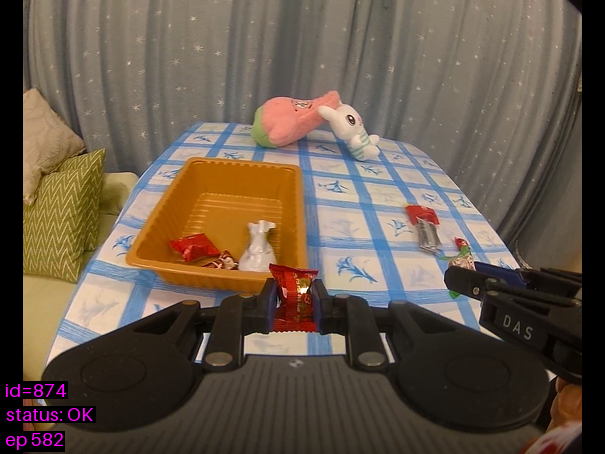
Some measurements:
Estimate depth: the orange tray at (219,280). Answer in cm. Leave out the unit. 28.5
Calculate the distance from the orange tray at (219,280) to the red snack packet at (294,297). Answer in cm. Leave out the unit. 17.6
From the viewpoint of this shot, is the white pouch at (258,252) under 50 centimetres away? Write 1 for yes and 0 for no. 1
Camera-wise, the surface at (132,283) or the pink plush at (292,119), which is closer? surface at (132,283)
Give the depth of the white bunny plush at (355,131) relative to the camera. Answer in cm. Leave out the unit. 61.5
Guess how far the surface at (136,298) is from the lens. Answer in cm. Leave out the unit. 28.1
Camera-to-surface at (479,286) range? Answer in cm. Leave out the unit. 14.0
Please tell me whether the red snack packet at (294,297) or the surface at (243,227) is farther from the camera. surface at (243,227)
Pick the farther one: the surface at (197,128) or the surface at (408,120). surface at (408,120)
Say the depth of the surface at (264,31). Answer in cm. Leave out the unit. 66.5
